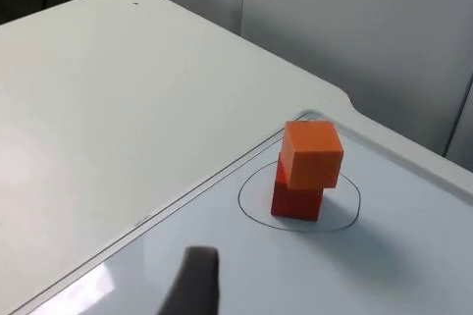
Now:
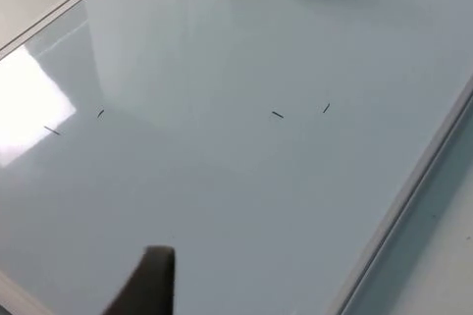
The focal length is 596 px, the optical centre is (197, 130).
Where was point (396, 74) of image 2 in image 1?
out of view
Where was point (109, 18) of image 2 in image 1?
[154, 271]
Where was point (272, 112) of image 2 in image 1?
out of view
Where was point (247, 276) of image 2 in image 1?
out of view
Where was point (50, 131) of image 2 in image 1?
out of view
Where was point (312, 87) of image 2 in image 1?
out of view
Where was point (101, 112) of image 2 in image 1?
out of view
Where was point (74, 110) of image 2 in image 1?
out of view
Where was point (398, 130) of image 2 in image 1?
out of view
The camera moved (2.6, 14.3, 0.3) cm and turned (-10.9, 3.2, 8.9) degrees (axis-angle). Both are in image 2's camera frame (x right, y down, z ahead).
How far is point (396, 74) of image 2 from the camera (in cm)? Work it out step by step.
Same point in image 1: out of view, so can't triangulate
Estimated depth ~ 52.1 cm
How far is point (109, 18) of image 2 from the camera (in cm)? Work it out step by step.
Same point in image 1: (154, 271)
Lens distortion: small
Corrected for the turn = (154, 271) rotated by (10.9, -3.2, -8.9) degrees = (135, 163)
Parallax in y = 163 - 18 = 145 px
Pixels from centre = 163 - 130 = 33 px
Depth = (focal length * move down - pixels from centre * move ahead) / parallax = (596 * 14.3 - 33 * 0.3) / 145 = (8522.8 - 9.9) / 145 = 8512.9 / 145 = 58.7 cm
